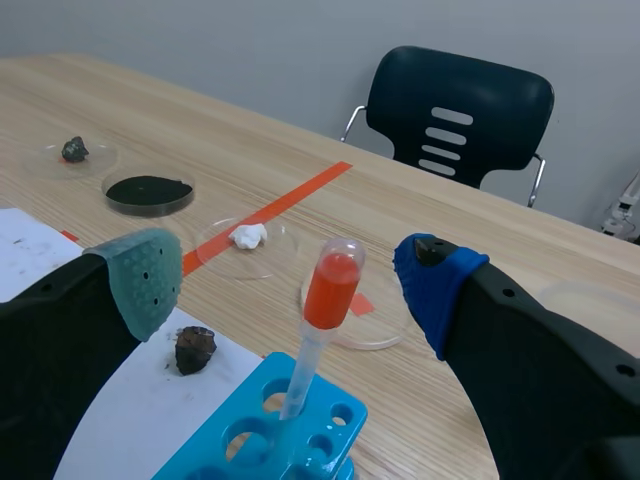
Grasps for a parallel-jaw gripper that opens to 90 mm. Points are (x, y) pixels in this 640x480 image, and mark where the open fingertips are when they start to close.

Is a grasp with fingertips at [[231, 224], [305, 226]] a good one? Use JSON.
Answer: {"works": false, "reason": "misses"}

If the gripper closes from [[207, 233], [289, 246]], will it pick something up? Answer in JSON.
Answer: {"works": true}

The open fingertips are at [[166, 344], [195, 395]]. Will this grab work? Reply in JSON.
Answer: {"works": false, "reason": "slips"}

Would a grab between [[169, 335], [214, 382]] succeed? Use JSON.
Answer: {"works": true}

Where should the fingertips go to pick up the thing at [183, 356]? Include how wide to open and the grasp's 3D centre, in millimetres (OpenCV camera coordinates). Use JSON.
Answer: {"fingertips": [[158, 361], [232, 349]], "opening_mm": 46, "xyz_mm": [-83, 75, 250]}

